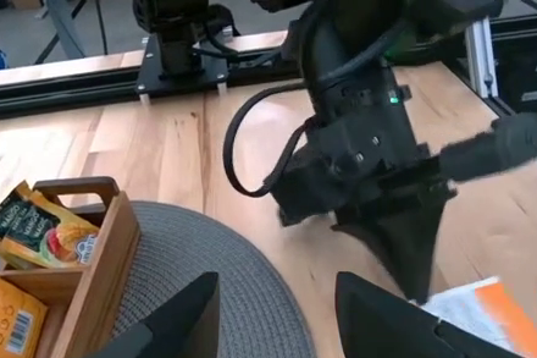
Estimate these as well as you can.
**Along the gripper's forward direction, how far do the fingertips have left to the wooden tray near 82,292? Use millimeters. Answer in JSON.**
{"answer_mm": 126}

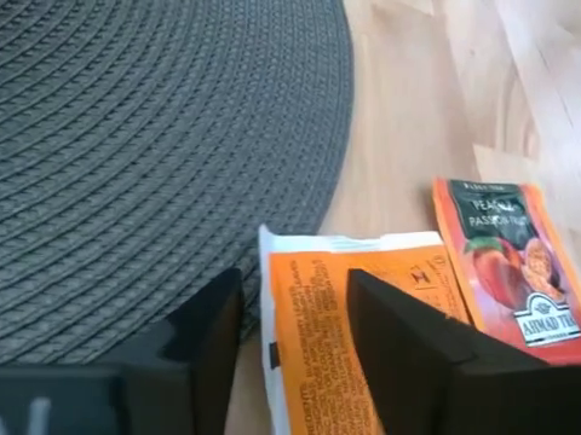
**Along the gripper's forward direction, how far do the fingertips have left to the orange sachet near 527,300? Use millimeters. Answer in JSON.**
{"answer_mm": 29}

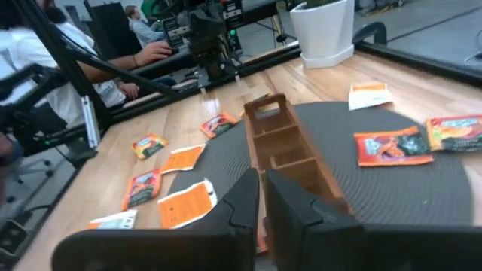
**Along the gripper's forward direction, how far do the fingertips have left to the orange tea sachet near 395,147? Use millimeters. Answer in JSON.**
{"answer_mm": 182}

